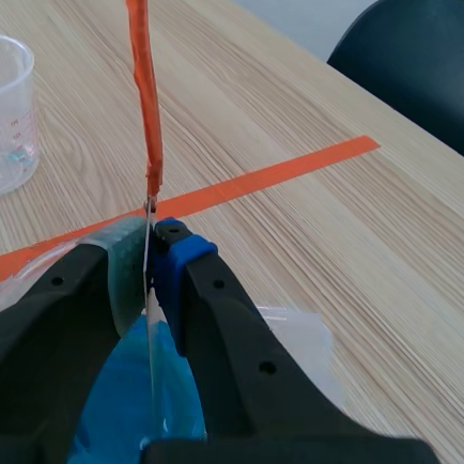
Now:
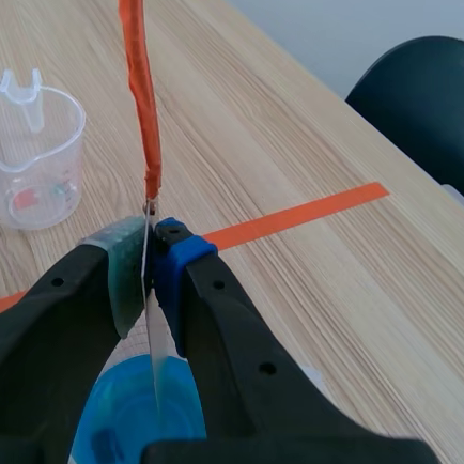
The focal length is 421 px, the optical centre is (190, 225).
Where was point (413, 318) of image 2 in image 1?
[420, 269]
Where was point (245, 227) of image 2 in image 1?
[226, 185]
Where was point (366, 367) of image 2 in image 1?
[373, 324]
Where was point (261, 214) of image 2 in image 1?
[243, 171]
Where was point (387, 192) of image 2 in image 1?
[378, 145]
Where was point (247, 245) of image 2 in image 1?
[229, 203]
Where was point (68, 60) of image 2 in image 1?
[27, 32]
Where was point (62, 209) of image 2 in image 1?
[16, 171]
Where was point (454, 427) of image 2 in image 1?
out of view
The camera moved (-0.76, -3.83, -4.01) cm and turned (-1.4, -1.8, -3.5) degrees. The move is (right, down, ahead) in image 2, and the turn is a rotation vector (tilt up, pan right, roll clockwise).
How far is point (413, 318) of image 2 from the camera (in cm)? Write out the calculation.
Match in image 1: (420, 269)
Lens distortion: small
With the camera's turn undone = (420, 269) rotated by (1.4, 1.8, 3.5) degrees = (434, 274)
Parallax in y = 274 - 318 = -44 px
Pixels from centre = 274 - 225 = 49 px
Depth = (focal length · move down - pixels from centre · move ahead) / parallax = (421 · (-3.83) - 49 · (-4.01)) / (-44) = (-1612.43 - (-196.49)) / (-44) = -1415.94 / (-44) = 32.2 cm
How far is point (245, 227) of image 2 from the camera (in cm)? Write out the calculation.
Match in image 1: (226, 185)
Lens distortion: small
With the camera's turn undone = (226, 185) rotated by (1.4, 1.8, 3.5) degrees = (242, 177)
Parallax in y = 177 - 227 = -50 px
Pixels from centre = 177 - 225 = -48 px
Depth = (focal length · move down - pixels from centre · move ahead) / parallax = (421 · (-3.83) - (-48) · (-4.01)) / (-50) = (-1612.43 - 192.48) / (-50) = -1804.91 / (-50) = 36.1 cm
